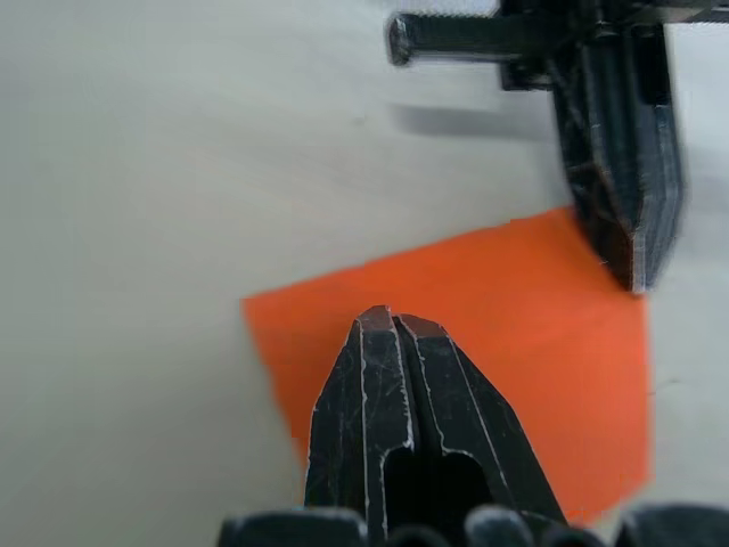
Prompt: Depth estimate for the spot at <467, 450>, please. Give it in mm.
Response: Roughly 58 mm from the viewpoint.

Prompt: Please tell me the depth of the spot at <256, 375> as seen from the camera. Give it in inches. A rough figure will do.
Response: The camera is 4 in from the spot at <256, 375>.

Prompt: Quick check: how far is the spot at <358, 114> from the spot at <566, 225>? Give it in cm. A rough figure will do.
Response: Roughly 8 cm.

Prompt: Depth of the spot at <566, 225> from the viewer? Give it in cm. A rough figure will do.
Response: Around 14 cm.

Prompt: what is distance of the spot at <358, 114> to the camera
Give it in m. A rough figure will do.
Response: Close to 0.15 m.

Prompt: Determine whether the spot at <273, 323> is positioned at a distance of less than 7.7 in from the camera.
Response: Yep

